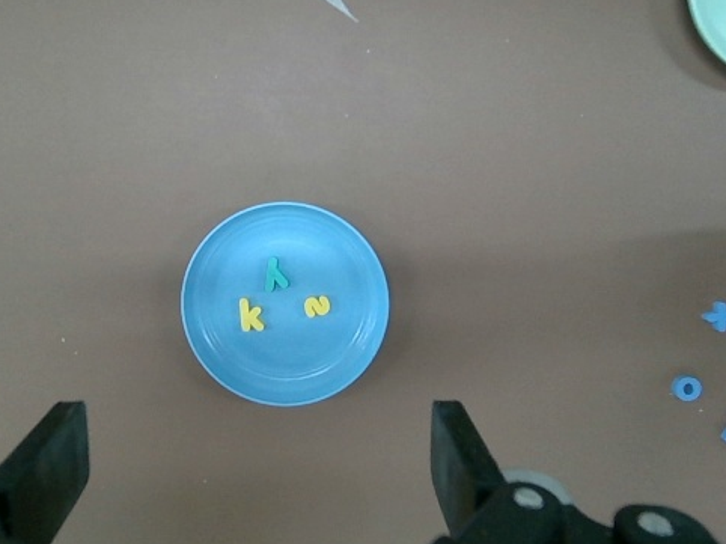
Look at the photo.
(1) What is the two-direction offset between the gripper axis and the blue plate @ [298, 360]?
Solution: 0.4 in to the right, then 5.4 in down
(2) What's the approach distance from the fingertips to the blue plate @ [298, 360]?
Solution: 15.7 in
